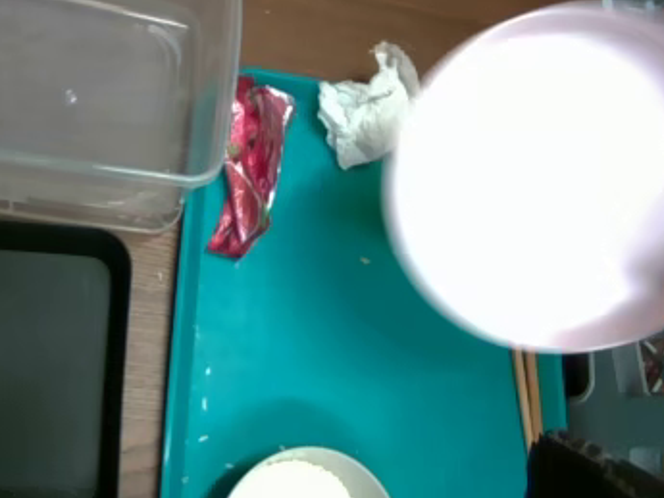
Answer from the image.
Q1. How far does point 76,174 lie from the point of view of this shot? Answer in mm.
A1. 330 mm.

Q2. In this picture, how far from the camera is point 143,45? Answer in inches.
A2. 18.2 in.

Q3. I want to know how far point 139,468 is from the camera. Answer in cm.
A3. 38.8 cm.

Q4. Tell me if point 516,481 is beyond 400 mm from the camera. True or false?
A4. True.

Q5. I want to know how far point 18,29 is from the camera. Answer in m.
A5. 0.425 m.

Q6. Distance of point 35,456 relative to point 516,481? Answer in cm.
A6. 34.3 cm.

